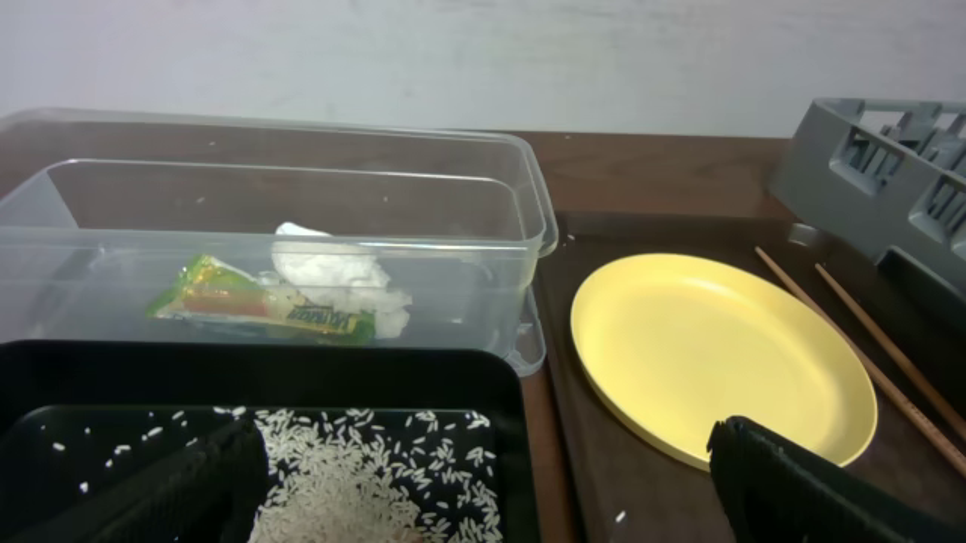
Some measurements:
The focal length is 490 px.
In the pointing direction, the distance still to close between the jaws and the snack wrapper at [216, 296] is 14.5 centimeters.
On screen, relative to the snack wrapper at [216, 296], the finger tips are lower.
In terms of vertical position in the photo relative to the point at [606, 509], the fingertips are further up.
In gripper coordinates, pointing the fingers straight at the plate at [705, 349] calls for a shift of 14.8 centimeters to the right and 11.9 centimeters down.
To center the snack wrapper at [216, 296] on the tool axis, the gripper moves 13.6 centimeters to the left and 4.7 centimeters down.
